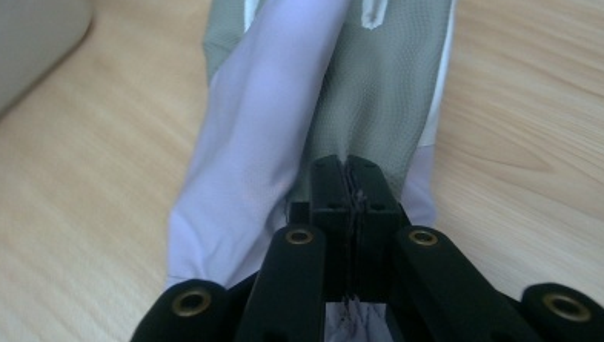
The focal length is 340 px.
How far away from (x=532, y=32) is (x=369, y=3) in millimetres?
125

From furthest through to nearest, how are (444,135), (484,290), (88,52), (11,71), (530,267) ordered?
(88,52)
(11,71)
(444,135)
(530,267)
(484,290)

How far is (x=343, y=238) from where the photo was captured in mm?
78

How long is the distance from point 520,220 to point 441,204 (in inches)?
1.27

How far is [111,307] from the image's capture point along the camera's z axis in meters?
0.141

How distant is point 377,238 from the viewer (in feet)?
0.254

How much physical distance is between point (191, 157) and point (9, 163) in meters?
0.098

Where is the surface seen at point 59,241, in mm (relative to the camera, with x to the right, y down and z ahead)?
(-112, 33, 155)

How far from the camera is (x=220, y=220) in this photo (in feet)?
0.322

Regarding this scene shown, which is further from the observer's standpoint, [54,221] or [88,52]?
[88,52]

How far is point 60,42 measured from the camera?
19.2 centimetres

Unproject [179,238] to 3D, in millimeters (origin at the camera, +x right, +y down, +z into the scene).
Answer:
(-38, 21, 103)

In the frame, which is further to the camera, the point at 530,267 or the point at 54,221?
the point at 54,221

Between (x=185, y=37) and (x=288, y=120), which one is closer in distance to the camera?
(x=288, y=120)

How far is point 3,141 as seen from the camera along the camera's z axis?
7.13 inches

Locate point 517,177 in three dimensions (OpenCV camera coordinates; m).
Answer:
(0.095, 0.003, 0.145)

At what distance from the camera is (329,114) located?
4.13 inches

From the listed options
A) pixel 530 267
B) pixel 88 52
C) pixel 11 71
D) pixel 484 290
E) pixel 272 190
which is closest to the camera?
pixel 484 290

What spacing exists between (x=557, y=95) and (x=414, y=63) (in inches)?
4.01

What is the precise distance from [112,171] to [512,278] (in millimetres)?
186

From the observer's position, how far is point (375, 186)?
8.6 centimetres

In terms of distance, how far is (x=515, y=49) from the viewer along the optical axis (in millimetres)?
172

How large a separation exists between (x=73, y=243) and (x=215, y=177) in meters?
0.101
